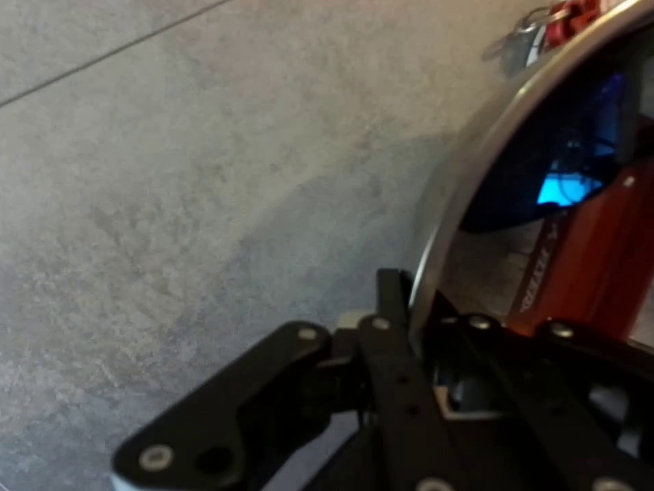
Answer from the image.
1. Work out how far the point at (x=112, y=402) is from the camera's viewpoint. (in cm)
20.3 centimetres
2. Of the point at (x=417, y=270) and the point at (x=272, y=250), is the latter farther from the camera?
yes
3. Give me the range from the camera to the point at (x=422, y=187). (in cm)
23.1 centimetres
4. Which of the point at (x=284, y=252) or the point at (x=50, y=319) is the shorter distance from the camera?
the point at (x=50, y=319)
